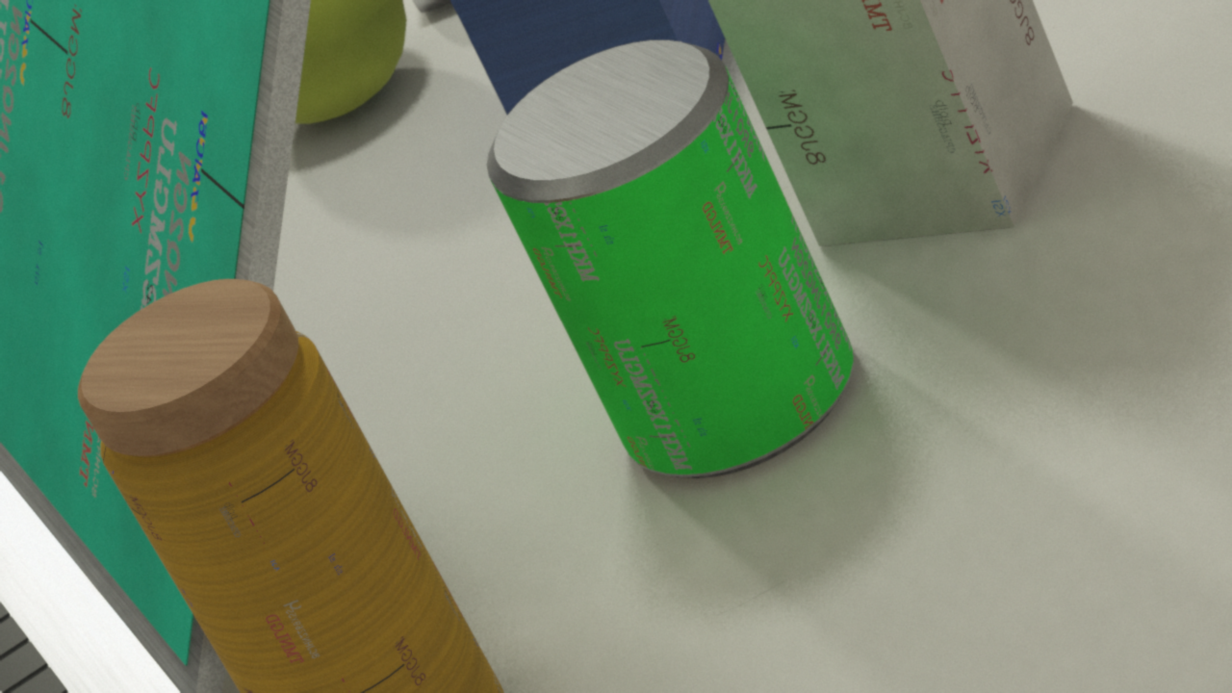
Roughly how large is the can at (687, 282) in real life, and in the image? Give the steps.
Physical span: about 12.7 cm
Edge pixels: (577, 63), (774, 456)
Span in pixels = sqrt((774 - 577)^2 + (456 - 63)^2) = 440 px
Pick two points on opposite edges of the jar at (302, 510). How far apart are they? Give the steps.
Physical span: about 6.1 cm
Edge pixels: (174, 581), (381, 468)
Span in pixels = sqrt((381 - 174)^2 + (581 - 468)^2) = 236 px
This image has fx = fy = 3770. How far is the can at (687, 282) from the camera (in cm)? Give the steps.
Distance from the camera = focal length * physical span / span in pixels = 3770 * 12.7 / 440 = 108.8 cm
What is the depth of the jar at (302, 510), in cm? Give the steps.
Distance from the camera = focal length * physical span / span in pixels = 3770 * 6.1 / 236 = 97.4 cm
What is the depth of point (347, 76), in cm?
134.6
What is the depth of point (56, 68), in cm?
118.7
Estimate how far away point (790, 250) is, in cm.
107.8
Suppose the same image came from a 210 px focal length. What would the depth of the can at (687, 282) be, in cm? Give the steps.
Distance from the camera = focal length * physical span / span in pixels = 210 * 12.7 / 440 = 6.1 cm
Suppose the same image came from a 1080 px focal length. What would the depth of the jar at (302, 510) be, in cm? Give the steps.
Distance from the camera = focal length * physical span / span in pixels = 1080 * 6.1 / 236 = 27.9 cm
